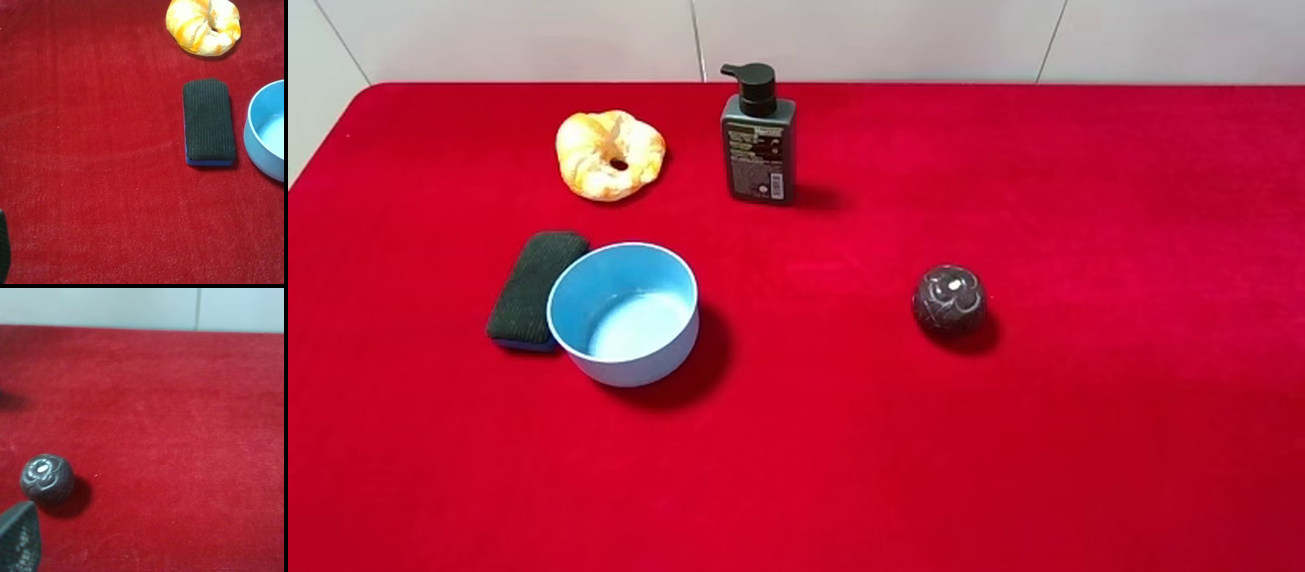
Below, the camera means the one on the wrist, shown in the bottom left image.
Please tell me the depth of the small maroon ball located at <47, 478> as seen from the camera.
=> around 0.398 metres
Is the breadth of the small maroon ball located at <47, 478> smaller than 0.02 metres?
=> no
